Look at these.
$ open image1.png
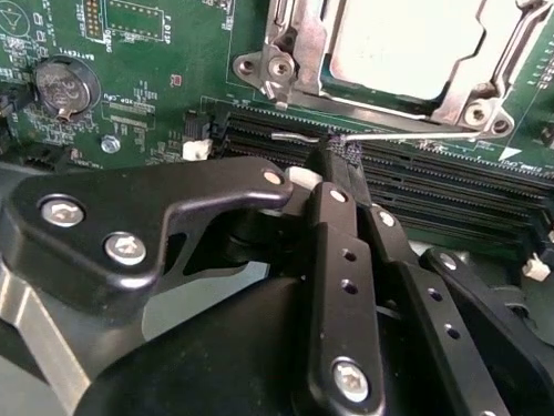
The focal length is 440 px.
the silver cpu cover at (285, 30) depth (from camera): 139 mm
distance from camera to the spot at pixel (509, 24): 126 mm
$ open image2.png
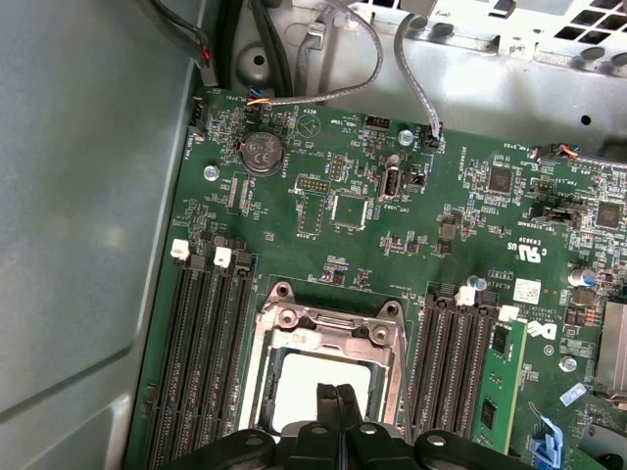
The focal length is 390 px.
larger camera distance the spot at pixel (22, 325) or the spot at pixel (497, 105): The spot at pixel (497, 105)
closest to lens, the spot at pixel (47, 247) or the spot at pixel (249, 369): The spot at pixel (47, 247)
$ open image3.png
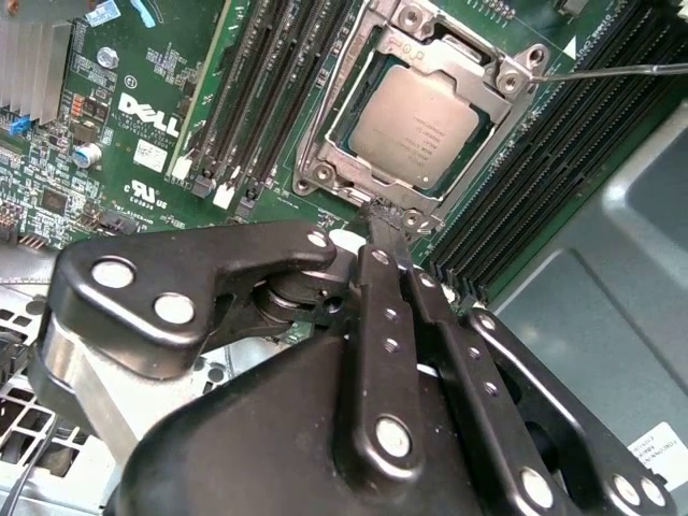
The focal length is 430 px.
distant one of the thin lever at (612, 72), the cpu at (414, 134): The cpu
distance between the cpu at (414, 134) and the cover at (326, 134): 36 mm
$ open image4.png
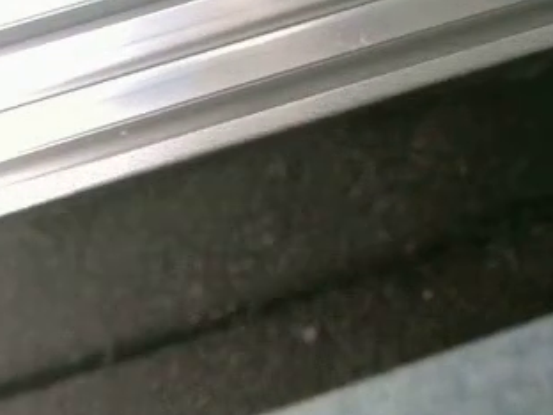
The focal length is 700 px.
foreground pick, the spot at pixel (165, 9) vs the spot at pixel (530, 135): The spot at pixel (530, 135)
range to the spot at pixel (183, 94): 217 mm
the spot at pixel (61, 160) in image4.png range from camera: 220 mm
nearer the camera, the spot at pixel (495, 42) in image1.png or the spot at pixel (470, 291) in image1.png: The spot at pixel (470, 291) in image1.png
